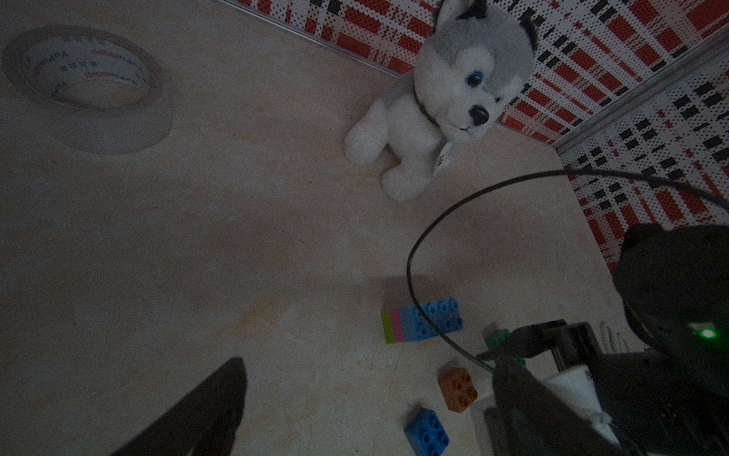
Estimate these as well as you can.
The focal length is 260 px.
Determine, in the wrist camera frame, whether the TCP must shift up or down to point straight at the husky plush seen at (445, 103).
up
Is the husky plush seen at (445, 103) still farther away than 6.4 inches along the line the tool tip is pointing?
yes
